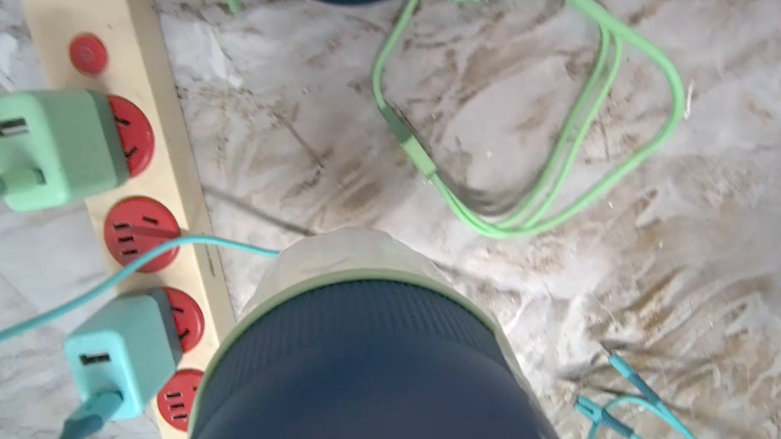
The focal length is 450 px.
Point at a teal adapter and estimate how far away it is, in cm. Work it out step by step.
Pixel: (125, 349)
Edges: (111, 301), (139, 414)
Size in the image = √((139 − 111)² + (414 − 301)²) = 116 px
Actual size ≈ 4.9 cm
Depth = focal length × actual size ÷ size in the image = 450 × 4.9 ÷ 116 = 19.0 cm
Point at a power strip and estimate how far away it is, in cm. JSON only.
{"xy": [93, 17], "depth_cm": 20.0}
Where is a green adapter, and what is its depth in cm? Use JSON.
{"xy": [48, 131], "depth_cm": 16.8}
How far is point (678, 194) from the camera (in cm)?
25.7
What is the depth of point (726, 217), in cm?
26.1
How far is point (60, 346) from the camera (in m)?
0.268
